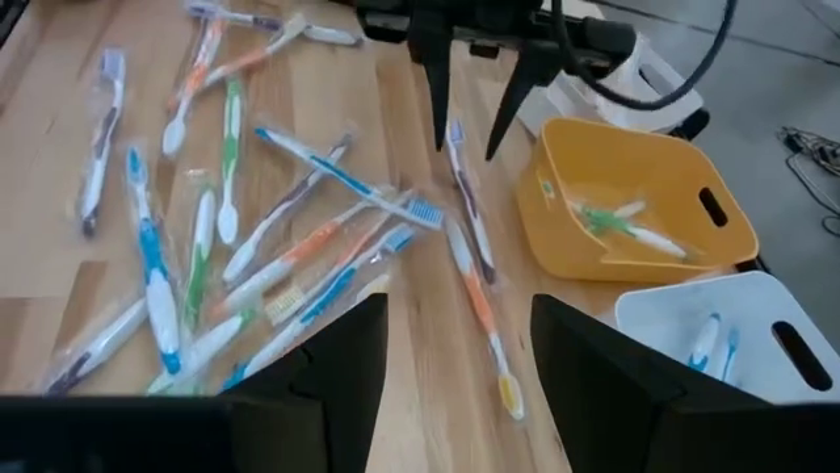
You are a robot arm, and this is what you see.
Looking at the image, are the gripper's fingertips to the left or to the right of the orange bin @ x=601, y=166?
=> left
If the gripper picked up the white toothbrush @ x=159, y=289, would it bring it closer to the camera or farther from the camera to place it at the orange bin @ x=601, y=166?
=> farther
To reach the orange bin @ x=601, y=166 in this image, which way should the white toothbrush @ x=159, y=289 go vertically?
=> up
